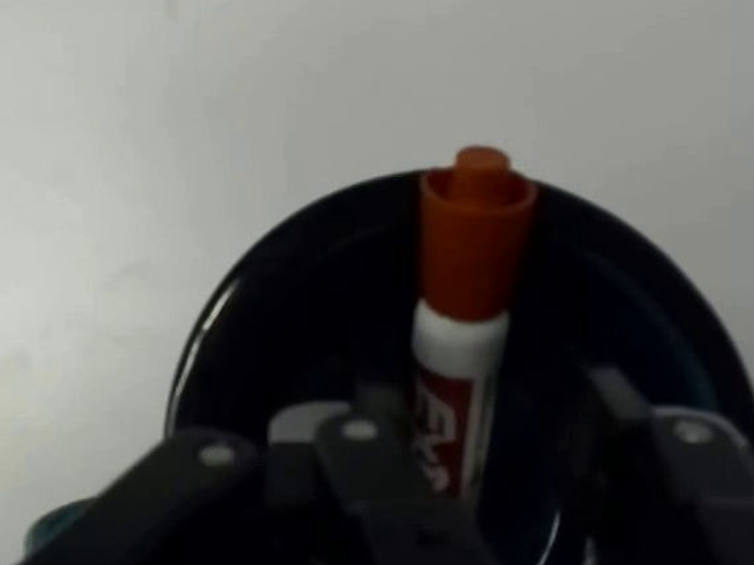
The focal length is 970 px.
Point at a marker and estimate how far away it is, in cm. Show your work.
Pixel: (476, 195)
Endpoints: (415, 313), (507, 331)
Size in pixels = √((507 - 415)² + (331 - 313)²) = 94 px
True size ≈ 1.6 cm
Depth = focal length · true size / size in pixels = 970 · 1.6 / 94 = 16.5 cm
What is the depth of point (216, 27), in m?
0.285
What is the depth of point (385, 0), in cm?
28.8
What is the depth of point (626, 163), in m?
0.278
